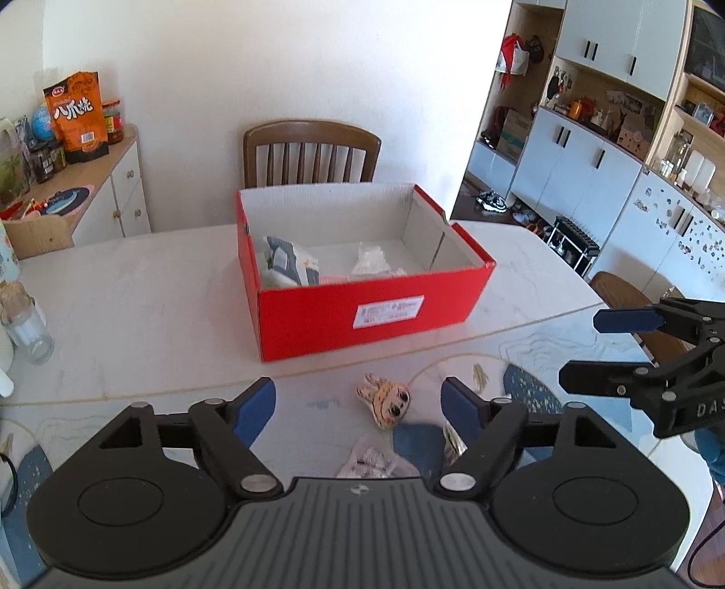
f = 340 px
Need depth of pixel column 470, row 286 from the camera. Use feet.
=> Depth: 1.3 ft.
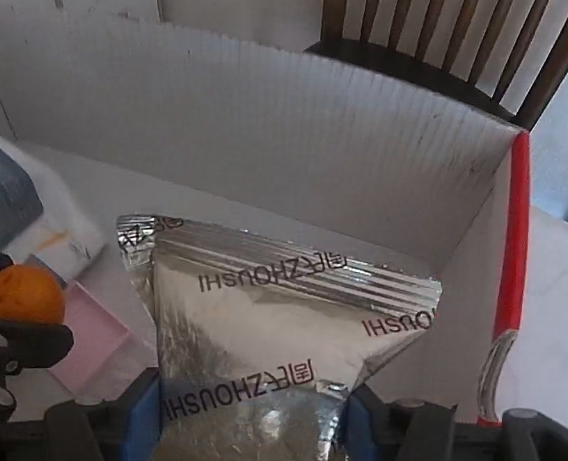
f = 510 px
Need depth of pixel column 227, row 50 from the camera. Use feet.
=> Depth: 0.7 ft.
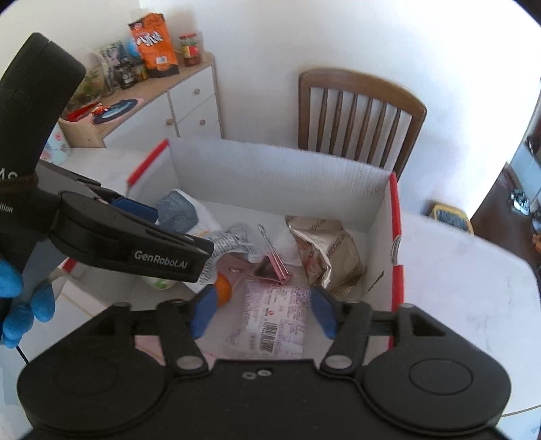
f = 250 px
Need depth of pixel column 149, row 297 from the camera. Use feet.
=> Depth: 0.9 ft.
